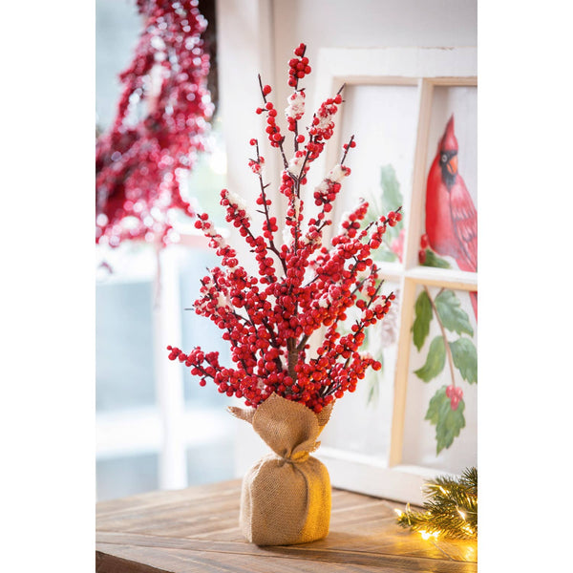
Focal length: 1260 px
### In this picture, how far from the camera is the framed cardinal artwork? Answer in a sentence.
The depth is 1.52 m.

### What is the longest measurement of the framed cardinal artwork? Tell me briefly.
Estimated 0.55 m.

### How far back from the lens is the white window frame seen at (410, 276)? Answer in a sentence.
It's 1.52 m away.

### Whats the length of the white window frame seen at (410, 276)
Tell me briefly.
Around 0.54 m, longest side.

